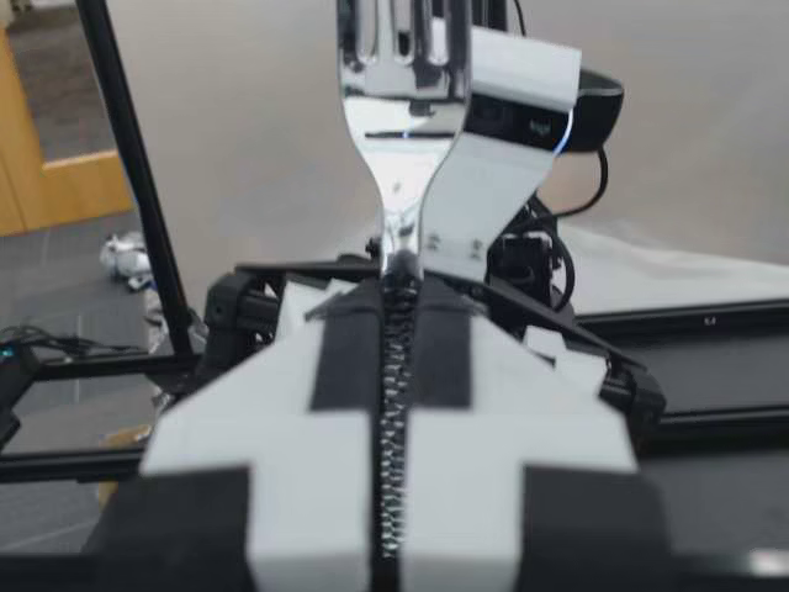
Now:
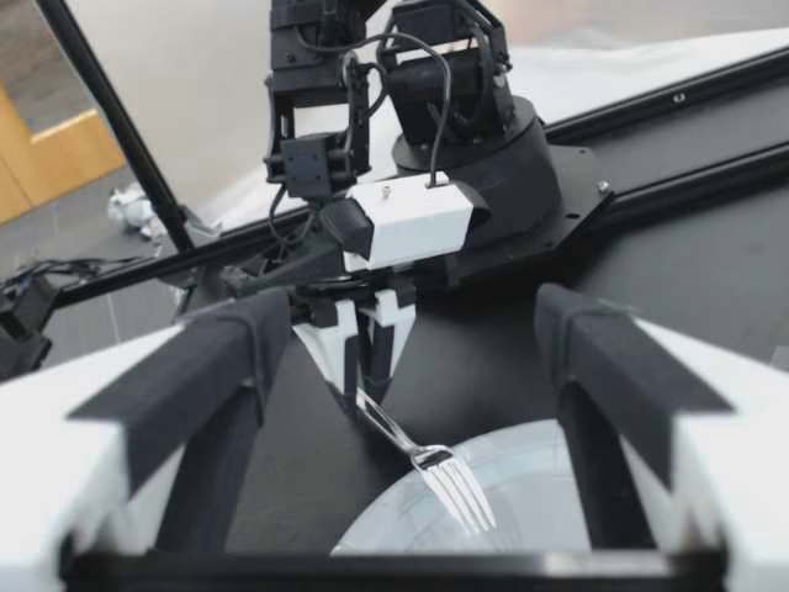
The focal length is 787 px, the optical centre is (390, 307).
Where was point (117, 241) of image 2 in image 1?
[101, 286]
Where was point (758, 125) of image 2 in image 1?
[785, 371]
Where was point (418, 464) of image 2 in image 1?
out of view
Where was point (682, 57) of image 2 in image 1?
[714, 275]
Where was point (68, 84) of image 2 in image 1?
[92, 118]
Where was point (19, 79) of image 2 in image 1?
[45, 101]
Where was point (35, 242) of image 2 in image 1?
[18, 266]
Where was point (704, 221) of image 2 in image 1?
[722, 465]
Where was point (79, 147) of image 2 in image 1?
[88, 183]
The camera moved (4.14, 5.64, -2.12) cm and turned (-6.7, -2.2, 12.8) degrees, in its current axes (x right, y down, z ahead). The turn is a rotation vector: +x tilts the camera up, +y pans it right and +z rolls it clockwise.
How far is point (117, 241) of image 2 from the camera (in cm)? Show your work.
Match in image 1: (101, 286)
Lens distortion: small
Corrected for the turn = (101, 286) rotated by (6.7, 2.2, -12.8) degrees = (126, 256)
Shift in y = 256 - 241 = 15 px
Pixels from centre = 256 - 307 = -51 px
Depth = (focal length × move down - pixels from centre × move ahead) / shift = (787 × 5.64 - (-51) × (-2.12)) / 15 = (4438.68 - 108.12) / 15 = 4330.56 / 15 = 288.7 cm
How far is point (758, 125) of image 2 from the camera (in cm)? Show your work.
Match in image 1: (785, 371)
Lens distortion: small
Corrected for the turn = (785, 371) rotated by (6.7, 2.2, -12.8) degrees = (819, 185)
Shift in x = 819 - 758 = 61 px
Pixels from centre = 819 - 390 = 429 px
Depth = (focal length × move right - pixels from centre × move ahead) / shift = (787 × 4.14 - 429 × (-2.12)) / 61 = (3258.18 - (-909.48)) / 61 = 4167.66 / 61 = 68.3 cm
